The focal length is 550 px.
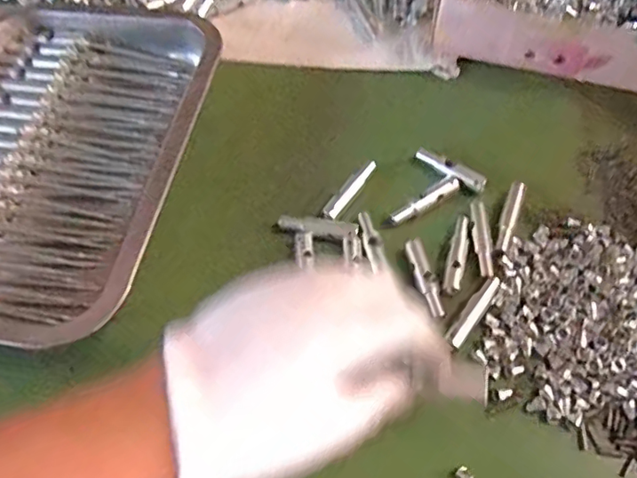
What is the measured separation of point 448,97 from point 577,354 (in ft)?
0.670

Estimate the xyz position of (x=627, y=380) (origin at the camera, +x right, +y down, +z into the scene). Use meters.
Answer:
(0.168, 0.077, 0.287)

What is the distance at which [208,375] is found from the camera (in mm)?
206

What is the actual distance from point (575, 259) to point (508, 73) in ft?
0.521

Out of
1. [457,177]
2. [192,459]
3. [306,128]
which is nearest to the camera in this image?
[192,459]

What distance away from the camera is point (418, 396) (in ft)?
0.825

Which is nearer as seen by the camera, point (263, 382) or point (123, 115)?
point (263, 382)

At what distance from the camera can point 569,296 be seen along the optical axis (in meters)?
0.311

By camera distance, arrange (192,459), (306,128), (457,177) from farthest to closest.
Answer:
(306,128) → (457,177) → (192,459)

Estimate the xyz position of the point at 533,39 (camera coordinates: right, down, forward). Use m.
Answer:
(0.151, -0.140, 0.373)

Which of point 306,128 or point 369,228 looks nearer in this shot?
point 369,228

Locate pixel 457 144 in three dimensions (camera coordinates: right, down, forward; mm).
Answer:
(99, -67, 380)

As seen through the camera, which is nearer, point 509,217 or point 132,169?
point 509,217

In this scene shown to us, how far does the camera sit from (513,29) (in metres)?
0.365

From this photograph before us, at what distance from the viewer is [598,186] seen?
1.144 feet

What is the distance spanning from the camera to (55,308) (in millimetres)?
342

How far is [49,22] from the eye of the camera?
0.431 meters

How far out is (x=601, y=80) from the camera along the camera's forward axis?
382mm

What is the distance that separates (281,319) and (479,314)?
142 millimetres

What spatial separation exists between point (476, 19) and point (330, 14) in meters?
0.131

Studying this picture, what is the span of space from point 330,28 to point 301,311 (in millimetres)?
292

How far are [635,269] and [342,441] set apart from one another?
0.213 m

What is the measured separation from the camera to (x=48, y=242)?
358 millimetres
